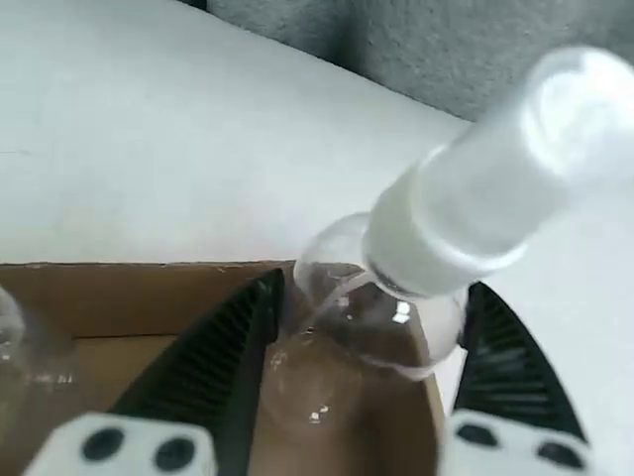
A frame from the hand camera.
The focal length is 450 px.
Checking the spot at [179, 255] against the spot at [597, 254], the farther from the camera turns out to be the spot at [597, 254].
The range from the camera to the spot at [558, 315] is 0.240 m.
From the viewpoint of this photo, the spot at [511, 372] is 0.094 m away.
